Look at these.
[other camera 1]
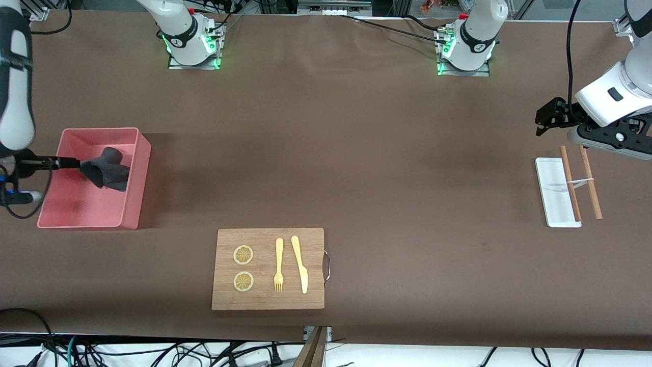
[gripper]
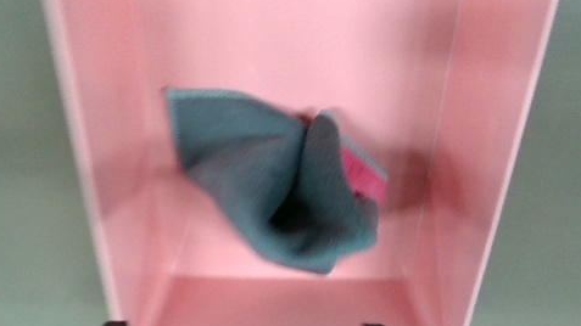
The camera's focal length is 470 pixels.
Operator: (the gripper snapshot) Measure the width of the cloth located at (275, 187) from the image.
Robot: 11 cm
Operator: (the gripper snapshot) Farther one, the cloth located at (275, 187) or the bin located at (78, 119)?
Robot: the cloth
